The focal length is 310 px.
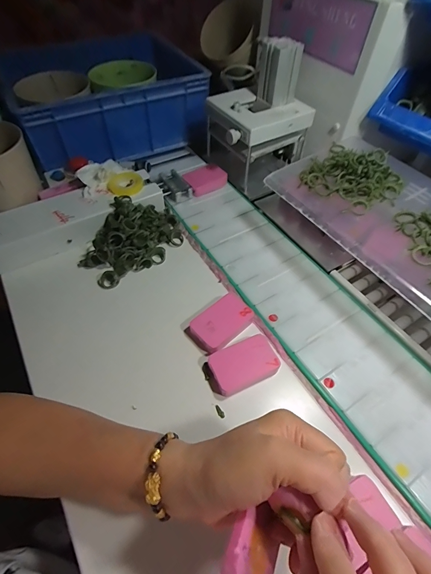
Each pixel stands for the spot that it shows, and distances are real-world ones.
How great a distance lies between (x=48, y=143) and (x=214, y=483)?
0.524m

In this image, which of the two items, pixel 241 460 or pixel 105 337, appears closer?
pixel 241 460

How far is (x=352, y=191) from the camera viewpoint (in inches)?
14.63

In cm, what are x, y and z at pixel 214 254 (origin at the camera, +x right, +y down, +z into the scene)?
(-0.2, -4.6, 44.0)

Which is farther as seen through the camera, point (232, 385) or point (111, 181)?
point (111, 181)

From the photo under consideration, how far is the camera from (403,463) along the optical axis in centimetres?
28.6

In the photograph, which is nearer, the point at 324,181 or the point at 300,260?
the point at 324,181

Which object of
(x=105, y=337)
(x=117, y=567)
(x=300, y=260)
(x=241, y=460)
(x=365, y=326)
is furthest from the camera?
(x=105, y=337)

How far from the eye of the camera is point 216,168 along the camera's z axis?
534mm

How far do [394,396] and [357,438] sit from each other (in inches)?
2.45

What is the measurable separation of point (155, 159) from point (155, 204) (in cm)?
18.7

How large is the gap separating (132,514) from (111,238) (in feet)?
1.053

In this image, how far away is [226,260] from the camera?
433mm

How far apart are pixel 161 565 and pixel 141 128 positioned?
605 mm

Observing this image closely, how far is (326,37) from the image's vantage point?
0.446 metres

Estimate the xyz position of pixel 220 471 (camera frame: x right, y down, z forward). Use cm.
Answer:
(0.3, 11.4, 18.9)

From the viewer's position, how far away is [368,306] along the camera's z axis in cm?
39.8

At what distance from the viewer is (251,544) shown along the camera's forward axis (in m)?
0.189

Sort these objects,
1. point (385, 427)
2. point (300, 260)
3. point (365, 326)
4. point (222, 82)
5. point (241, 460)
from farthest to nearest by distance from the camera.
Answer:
point (222, 82)
point (300, 260)
point (365, 326)
point (385, 427)
point (241, 460)

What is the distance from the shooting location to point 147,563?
9.87 inches

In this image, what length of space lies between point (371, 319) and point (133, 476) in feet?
1.035

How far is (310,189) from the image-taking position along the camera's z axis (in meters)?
0.389

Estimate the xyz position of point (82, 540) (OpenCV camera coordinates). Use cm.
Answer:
(-11.2, 21.3, 25.8)
